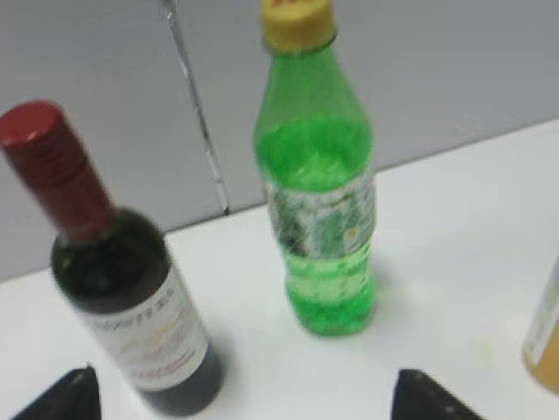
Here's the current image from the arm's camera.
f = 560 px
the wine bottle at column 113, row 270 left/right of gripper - Left.
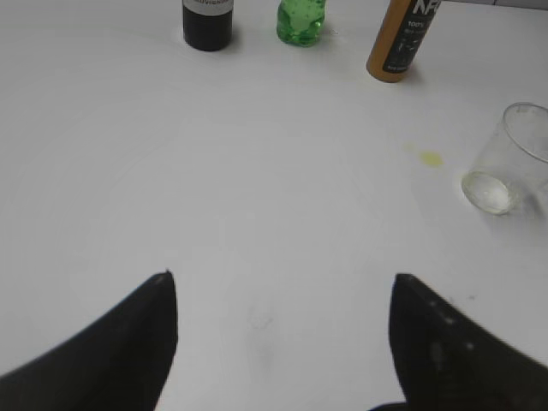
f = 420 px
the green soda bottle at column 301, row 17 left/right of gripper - Right.
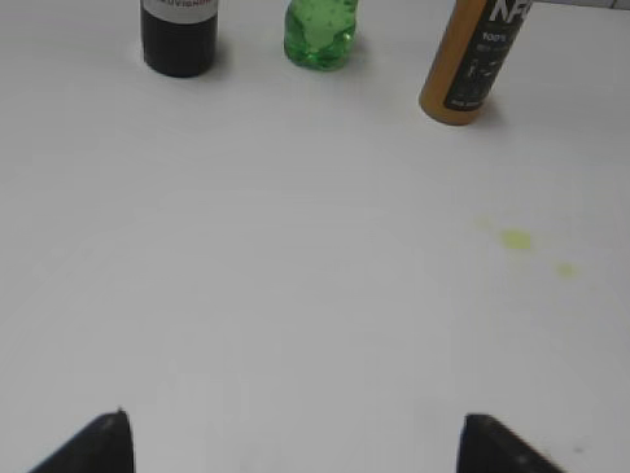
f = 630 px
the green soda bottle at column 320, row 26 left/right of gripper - Right.
